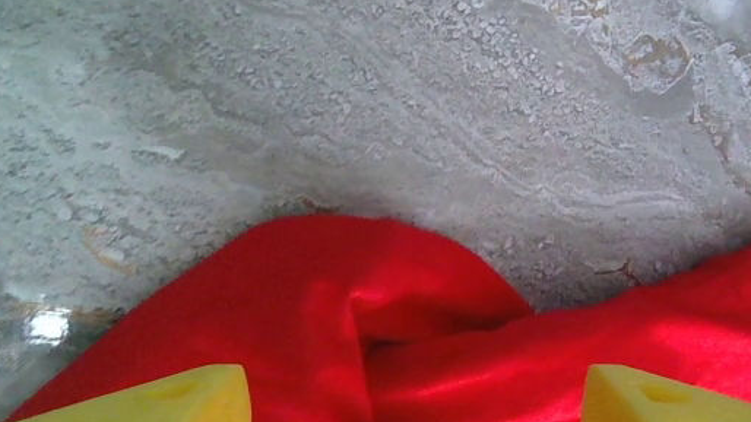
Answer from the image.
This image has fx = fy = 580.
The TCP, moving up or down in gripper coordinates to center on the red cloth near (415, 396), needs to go 40 millimeters down.
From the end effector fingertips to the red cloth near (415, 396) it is 56 millimeters.
